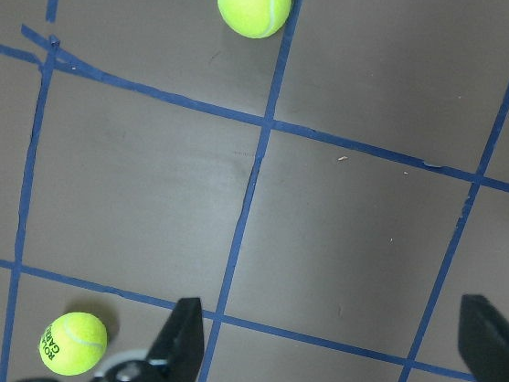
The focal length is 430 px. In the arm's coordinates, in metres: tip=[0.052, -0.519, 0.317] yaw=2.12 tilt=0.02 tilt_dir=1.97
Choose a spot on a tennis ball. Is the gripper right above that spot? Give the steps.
Tennis ball: at (254, 8)
Going straight down, the gripper lands at: (310, 174)
Error right in the image ≈ -0.050 m
Error up in the image ≈ 0.158 m
Image right, in the arm's axes = (cos(yaw), sin(yaw)) = (cos(2.12), sin(2.12)) = (-0.522, 0.853)
Image up, in the arm's axes = (-sin(yaw), cos(yaw)) = (-0.853, -0.522)
Move = error right × image right + error up × image up = -0.050 × (-0.522, 0.853) + 0.158 × (-0.853, -0.522) = (-0.109, -0.125) m
New position = tip + move = (0.052, -0.519) + (-0.109, -0.125) = (-0.057, -0.644) m
Distance to move = √((-0.109)² + (-0.125)²) = 0.166 m
Lined up (within 0.02 m)? 0.166 ≥ 0.02, so no
